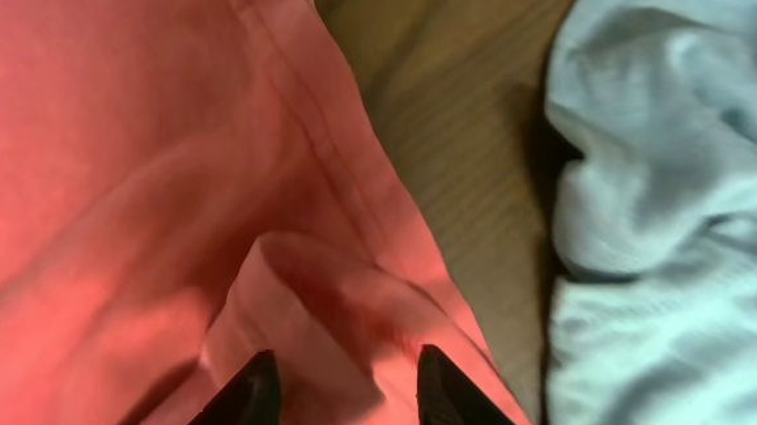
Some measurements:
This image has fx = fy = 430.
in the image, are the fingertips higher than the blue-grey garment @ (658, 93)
no
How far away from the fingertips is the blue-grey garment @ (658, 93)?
10.9 centimetres
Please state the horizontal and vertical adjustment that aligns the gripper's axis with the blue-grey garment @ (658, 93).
right by 8.2 centimetres; up by 5.7 centimetres
